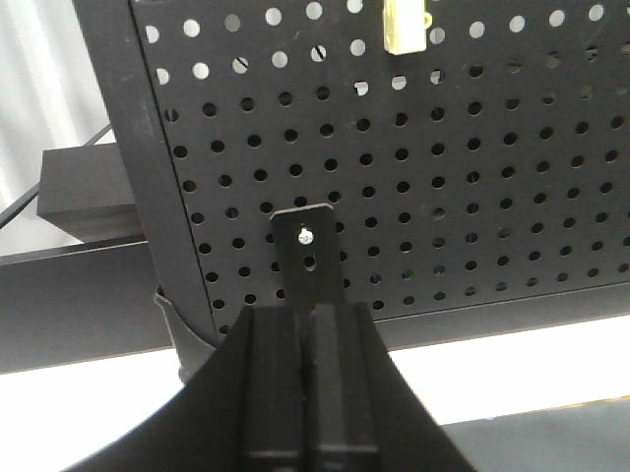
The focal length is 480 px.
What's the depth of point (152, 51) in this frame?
18.8 cm

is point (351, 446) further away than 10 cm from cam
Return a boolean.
False

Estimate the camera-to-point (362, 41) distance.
19.2 cm

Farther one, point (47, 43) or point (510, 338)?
Point (47, 43)

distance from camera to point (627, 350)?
25.0 cm

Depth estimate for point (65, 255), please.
25.7 cm

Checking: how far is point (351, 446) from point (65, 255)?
23.2 cm

